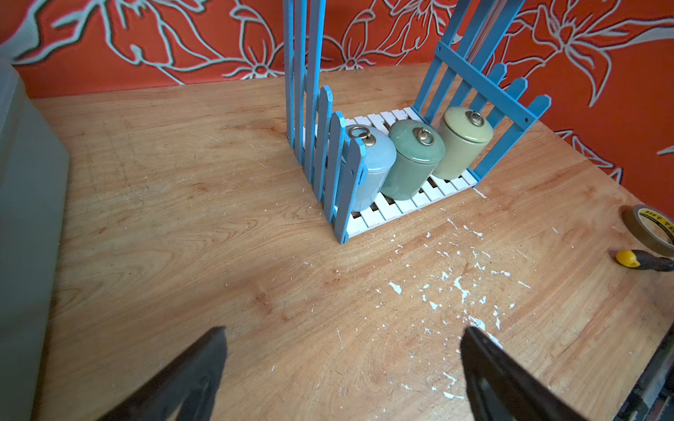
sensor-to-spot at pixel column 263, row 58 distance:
51 cm.
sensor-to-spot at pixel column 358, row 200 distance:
32 cm.
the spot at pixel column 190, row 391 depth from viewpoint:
8 cm.
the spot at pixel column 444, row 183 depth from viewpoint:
41 cm.
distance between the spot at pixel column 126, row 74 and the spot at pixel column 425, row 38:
70 cm.
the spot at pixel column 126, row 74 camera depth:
42 cm.
